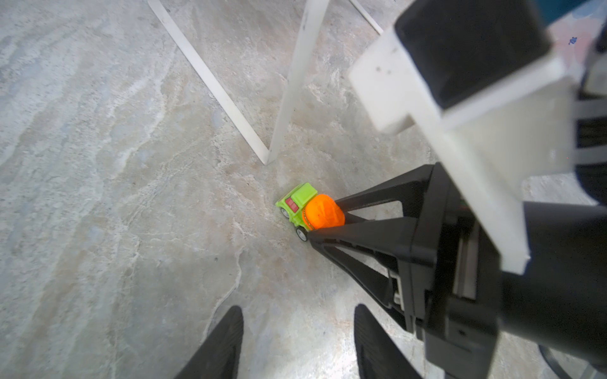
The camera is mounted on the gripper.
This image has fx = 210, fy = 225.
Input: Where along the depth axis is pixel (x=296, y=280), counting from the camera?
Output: roughly 16.8 centimetres
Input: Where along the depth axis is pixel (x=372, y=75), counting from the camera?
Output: roughly 7.1 centimetres
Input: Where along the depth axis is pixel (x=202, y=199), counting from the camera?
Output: roughly 16.8 centimetres
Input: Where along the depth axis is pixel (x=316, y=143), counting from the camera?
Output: roughly 22.2 centimetres
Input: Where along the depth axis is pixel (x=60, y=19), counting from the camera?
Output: roughly 18.5 centimetres
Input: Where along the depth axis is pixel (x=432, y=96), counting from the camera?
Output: roughly 6.5 centimetres
